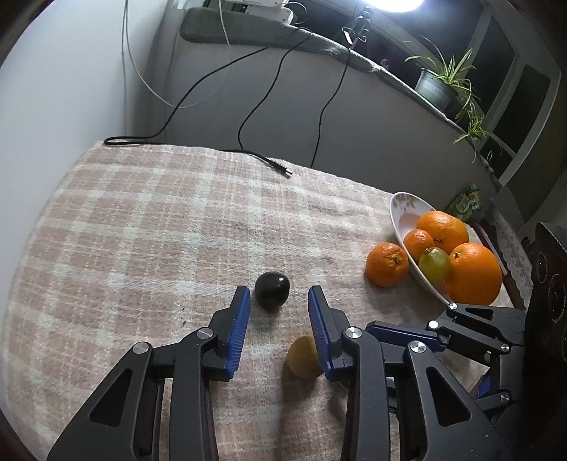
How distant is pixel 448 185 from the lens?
2.299 feet

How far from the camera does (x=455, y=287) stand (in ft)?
0.498

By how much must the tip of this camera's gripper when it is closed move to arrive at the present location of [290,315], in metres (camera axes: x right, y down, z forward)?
(0.008, 0.019, 0.009)

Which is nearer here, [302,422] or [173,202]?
[302,422]

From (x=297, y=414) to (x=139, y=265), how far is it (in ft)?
0.445

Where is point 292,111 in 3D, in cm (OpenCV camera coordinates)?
(3.0, -28.5, 44.1)

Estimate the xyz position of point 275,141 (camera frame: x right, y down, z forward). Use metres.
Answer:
(-0.009, -0.230, 0.500)

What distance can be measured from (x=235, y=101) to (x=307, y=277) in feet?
1.366

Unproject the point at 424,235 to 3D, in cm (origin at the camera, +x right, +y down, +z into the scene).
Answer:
(14.6, 0.0, 18.6)

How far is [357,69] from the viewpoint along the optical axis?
363 millimetres

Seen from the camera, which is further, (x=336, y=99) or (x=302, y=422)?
(x=336, y=99)

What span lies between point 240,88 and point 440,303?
0.508 m

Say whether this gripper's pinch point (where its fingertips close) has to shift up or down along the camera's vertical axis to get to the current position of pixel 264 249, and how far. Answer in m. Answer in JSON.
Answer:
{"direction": "up", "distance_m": 0.024}

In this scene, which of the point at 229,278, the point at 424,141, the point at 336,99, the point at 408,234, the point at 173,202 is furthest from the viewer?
the point at 424,141

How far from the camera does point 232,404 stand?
0.295 ft

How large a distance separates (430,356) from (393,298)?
132 mm

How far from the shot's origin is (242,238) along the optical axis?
0.167m

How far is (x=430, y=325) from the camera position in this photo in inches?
4.41

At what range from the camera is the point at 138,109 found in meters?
0.319

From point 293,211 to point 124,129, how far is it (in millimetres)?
349

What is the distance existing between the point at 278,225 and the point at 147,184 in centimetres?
12.4

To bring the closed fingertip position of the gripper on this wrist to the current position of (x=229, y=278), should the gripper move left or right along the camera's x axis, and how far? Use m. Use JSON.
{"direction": "left", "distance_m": 0.033}

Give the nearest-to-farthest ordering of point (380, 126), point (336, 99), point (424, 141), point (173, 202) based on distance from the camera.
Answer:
1. point (173, 202)
2. point (336, 99)
3. point (380, 126)
4. point (424, 141)

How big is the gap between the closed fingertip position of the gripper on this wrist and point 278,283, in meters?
0.005

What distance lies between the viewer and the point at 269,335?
0.413 feet

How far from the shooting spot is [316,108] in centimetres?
44.2
